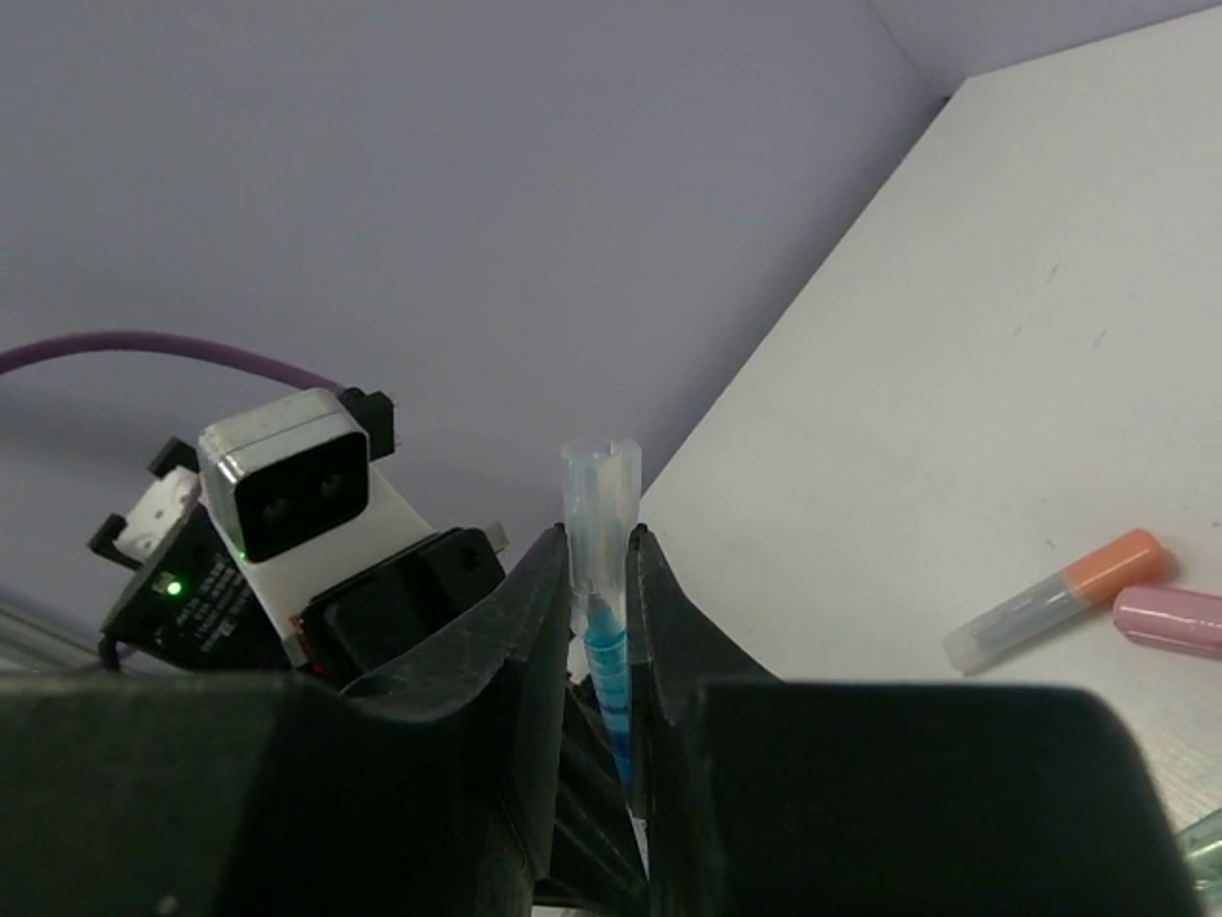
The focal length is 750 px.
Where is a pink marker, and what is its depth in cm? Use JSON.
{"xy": [1156, 616], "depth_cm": 34.1}
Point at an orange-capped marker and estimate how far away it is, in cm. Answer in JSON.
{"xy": [1135, 558], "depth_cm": 35.9}
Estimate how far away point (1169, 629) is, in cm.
33.5
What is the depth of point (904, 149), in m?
0.878
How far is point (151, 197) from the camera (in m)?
0.623
